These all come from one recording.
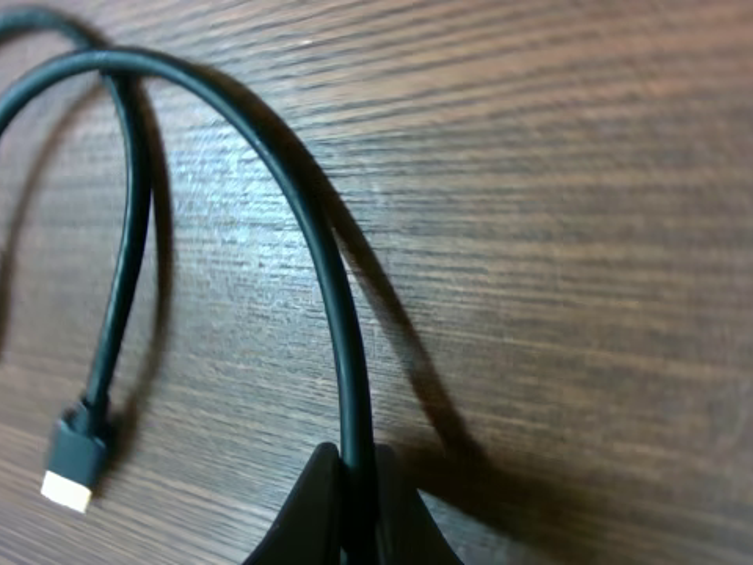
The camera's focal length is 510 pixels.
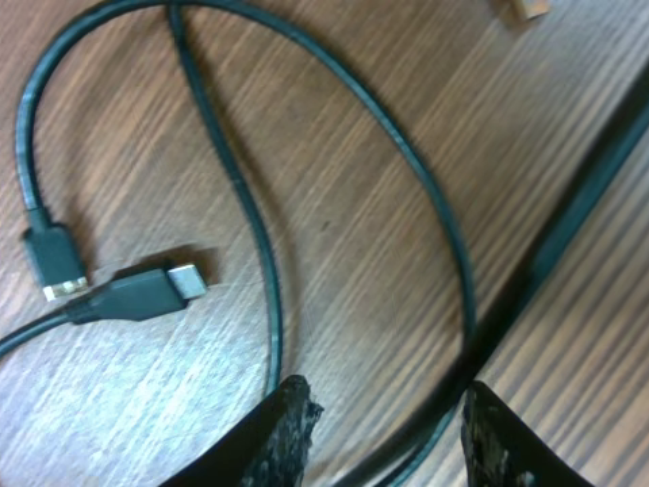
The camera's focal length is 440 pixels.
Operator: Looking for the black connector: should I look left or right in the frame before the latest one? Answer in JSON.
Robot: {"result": "left"}
